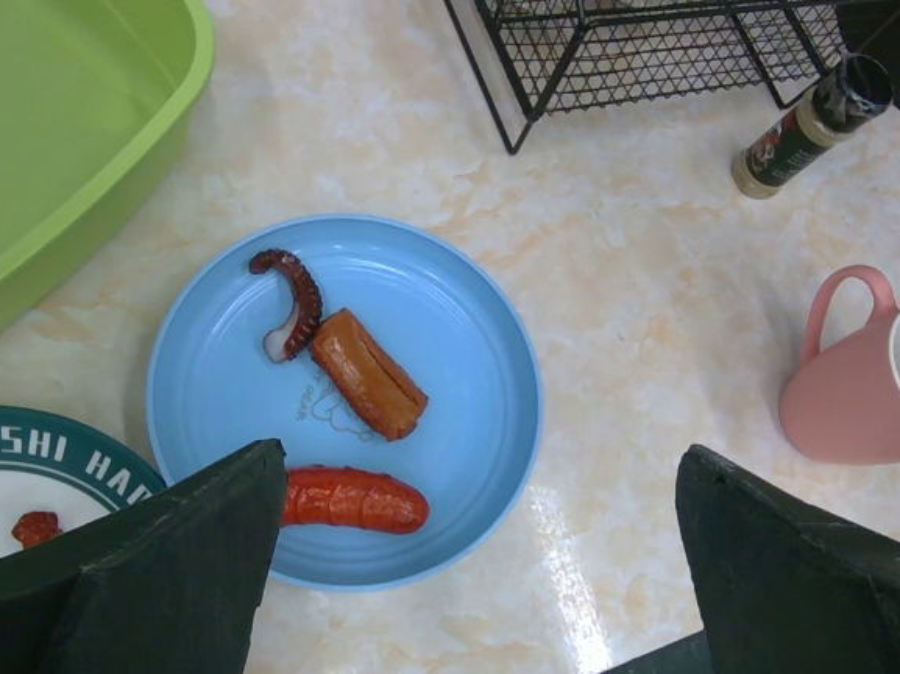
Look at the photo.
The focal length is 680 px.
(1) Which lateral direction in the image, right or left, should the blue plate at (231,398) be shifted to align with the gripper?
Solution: Right.
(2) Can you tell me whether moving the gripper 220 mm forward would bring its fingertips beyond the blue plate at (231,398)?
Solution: Yep.
